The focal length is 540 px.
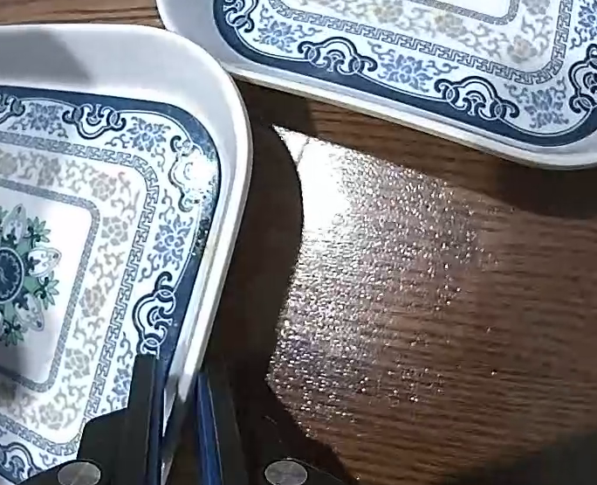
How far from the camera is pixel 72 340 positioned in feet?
0.450

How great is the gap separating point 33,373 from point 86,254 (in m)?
0.039

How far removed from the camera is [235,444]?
90mm

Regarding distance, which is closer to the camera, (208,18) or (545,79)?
(545,79)

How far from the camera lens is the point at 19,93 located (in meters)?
0.154

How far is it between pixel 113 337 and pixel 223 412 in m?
0.051

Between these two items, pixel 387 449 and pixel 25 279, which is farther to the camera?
pixel 25 279

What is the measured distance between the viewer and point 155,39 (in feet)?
0.425

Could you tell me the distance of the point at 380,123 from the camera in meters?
0.138

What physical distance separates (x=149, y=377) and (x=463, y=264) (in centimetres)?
7.7

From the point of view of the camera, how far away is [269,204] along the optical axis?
0.465 feet

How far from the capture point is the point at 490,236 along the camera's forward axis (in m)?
0.127

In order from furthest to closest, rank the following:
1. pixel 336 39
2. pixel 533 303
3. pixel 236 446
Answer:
pixel 336 39 → pixel 533 303 → pixel 236 446

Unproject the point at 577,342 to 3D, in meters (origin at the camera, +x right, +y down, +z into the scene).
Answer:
(0.069, 0.023, 0.117)

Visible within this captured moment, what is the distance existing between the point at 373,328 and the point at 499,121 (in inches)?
2.38

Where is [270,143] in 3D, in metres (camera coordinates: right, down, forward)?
(-0.007, -0.027, 0.145)

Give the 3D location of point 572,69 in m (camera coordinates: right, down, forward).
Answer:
(0.075, -0.044, 0.126)

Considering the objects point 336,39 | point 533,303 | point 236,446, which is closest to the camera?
point 236,446

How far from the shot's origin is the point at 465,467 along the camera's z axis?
11.7 cm

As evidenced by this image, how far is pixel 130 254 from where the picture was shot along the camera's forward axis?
13.8cm

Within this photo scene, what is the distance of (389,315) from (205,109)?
71mm

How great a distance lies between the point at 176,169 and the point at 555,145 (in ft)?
0.326

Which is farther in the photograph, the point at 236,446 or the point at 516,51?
the point at 516,51
